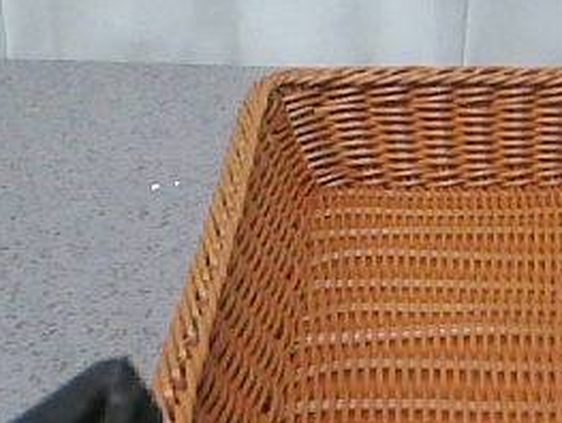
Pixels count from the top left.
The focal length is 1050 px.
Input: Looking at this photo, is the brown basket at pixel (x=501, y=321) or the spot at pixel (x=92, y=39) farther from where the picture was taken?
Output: The spot at pixel (x=92, y=39).
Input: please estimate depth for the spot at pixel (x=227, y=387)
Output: 37.6 cm, roughly.
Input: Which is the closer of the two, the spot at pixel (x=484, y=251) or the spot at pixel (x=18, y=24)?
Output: The spot at pixel (x=484, y=251) is closer.
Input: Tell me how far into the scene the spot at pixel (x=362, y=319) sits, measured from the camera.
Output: I'd say 46.3 cm.
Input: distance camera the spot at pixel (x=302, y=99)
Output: Maybe 56.0 cm.
